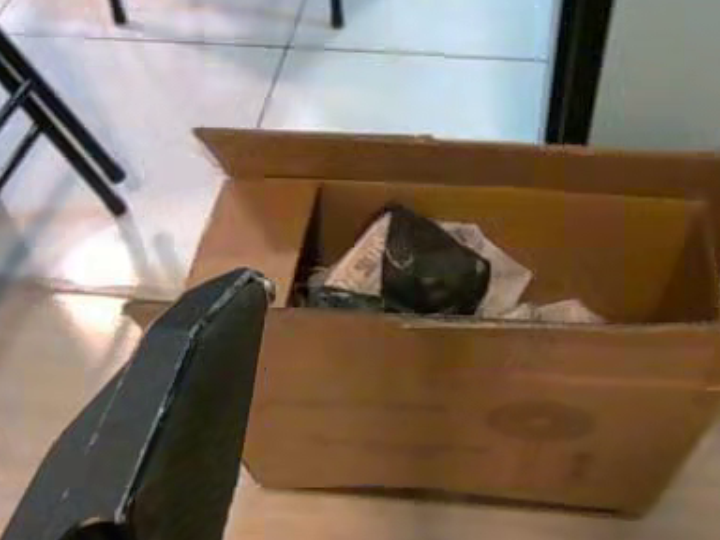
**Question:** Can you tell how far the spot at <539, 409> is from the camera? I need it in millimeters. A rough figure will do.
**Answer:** 577

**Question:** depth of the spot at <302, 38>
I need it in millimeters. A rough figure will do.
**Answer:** 1253

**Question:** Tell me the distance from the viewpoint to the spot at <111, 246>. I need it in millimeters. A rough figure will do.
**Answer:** 1048

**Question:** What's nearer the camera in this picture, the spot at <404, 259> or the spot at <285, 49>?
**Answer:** spot at <404, 259>

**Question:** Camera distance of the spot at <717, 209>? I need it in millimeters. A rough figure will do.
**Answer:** 589

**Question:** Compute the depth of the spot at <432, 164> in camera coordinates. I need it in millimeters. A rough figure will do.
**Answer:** 608

